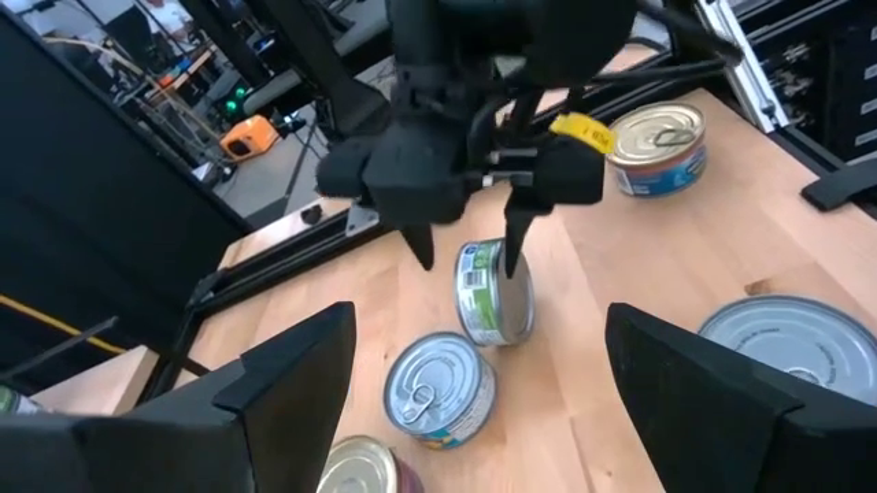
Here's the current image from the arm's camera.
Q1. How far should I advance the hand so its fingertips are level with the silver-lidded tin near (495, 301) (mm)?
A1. Approx. 183 millimeters

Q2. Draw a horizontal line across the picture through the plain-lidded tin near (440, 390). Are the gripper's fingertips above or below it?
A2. Above

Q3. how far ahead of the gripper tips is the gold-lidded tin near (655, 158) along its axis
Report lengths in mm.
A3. Approx. 285 millimeters

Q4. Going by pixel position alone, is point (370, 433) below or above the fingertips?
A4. Below

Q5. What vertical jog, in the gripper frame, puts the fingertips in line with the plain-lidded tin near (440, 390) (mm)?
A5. Down: 160 millimeters

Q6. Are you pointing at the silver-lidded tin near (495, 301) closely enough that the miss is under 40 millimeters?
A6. No

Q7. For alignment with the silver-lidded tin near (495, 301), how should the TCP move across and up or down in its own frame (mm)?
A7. Right: 26 millimeters / down: 84 millimeters

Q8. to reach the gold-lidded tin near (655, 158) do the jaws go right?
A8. Yes

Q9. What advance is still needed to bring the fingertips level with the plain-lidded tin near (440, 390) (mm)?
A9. Approx. 185 millimeters

